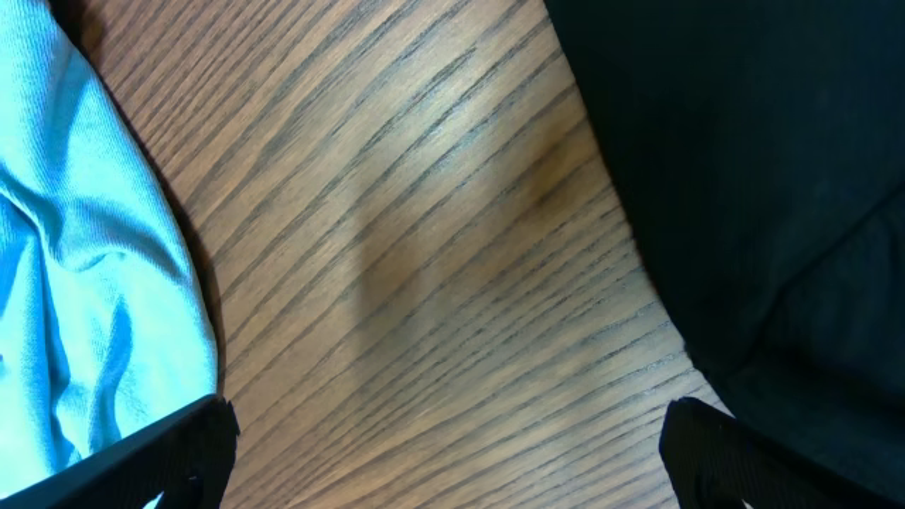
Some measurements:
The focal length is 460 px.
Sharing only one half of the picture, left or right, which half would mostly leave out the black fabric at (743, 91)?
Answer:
left
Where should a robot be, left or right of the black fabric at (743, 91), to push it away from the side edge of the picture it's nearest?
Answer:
right
